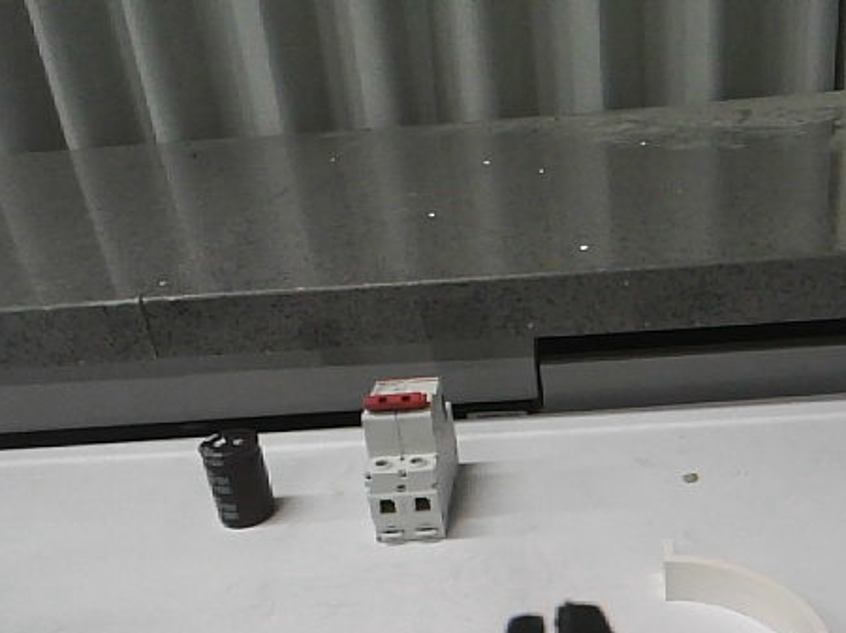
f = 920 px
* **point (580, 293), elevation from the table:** 8.2 cm.
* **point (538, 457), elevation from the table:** 0.0 cm.
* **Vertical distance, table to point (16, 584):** 0.0 cm.
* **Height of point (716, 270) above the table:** 9.0 cm.
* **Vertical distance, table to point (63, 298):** 9.8 cm.
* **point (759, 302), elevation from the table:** 6.8 cm.
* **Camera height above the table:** 26.2 cm.
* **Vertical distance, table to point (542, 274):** 9.4 cm.
